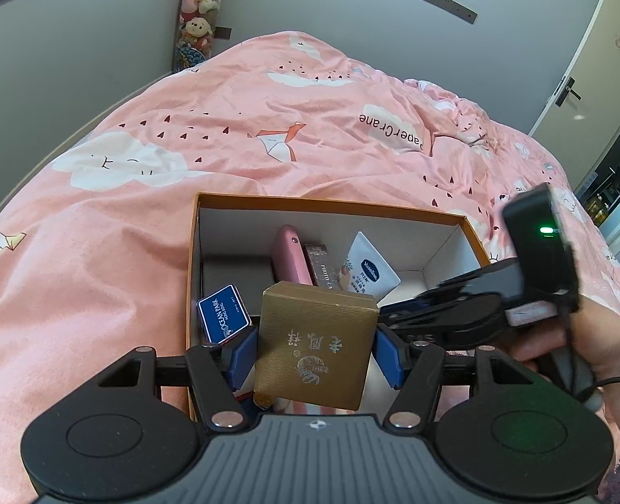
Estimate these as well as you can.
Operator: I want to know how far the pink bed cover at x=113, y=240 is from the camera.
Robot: About 208 mm from the camera.
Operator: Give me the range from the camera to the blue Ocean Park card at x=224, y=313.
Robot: It's about 227 mm away.
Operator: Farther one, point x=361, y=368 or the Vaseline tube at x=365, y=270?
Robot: That would be the Vaseline tube at x=365, y=270.
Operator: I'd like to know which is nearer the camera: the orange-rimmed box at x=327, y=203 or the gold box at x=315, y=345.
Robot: The gold box is nearer.
